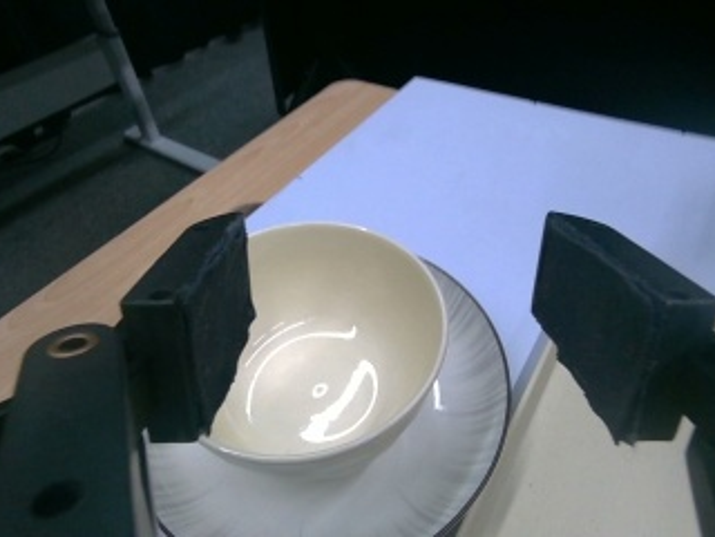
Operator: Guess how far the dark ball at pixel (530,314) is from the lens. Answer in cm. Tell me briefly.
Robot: There isn't a dark ball in this view.
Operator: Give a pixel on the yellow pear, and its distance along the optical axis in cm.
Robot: I can't find the yellow pear in this picture.
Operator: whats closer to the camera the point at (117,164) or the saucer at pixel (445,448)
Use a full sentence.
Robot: Of the point at (117,164) and the saucer at pixel (445,448), the lower depth value goes to the saucer at pixel (445,448).
